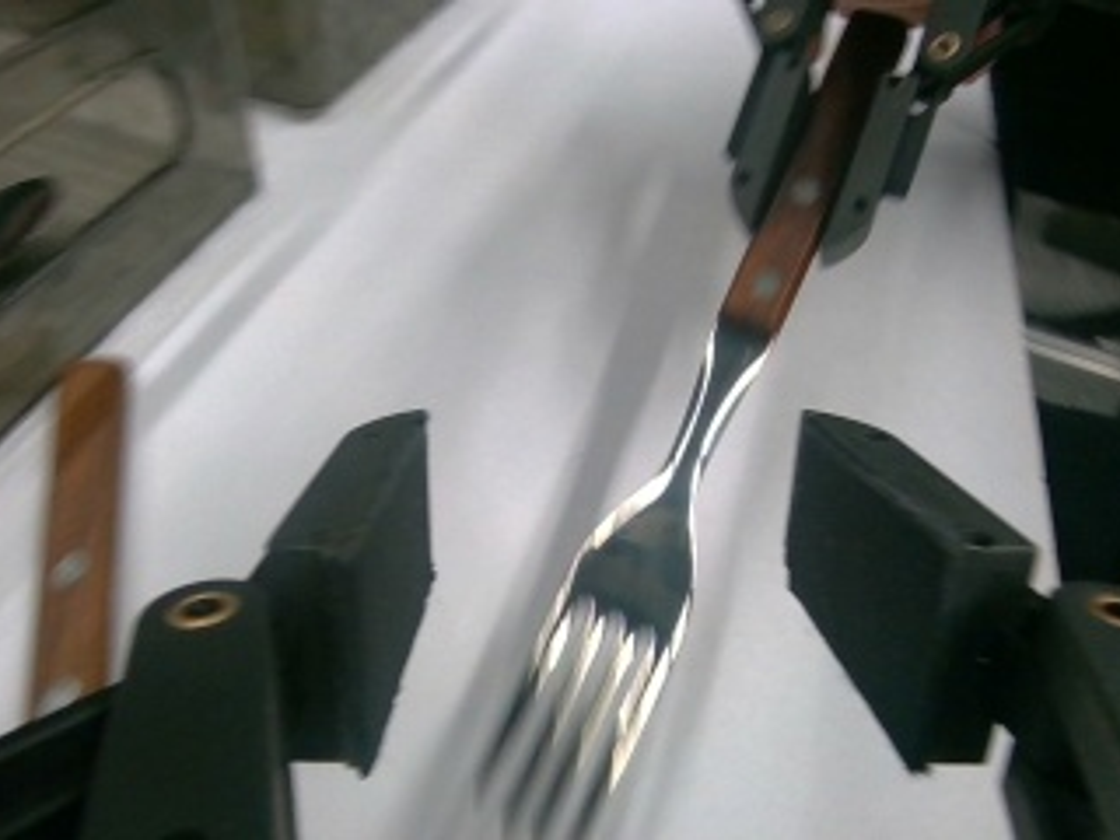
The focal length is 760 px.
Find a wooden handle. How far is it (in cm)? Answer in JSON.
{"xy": [71, 666], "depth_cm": 14.8}
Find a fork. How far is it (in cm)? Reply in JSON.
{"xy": [561, 708], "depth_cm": 15.6}
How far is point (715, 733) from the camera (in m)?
0.166
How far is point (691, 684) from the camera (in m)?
0.172
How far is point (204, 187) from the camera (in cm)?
22.9
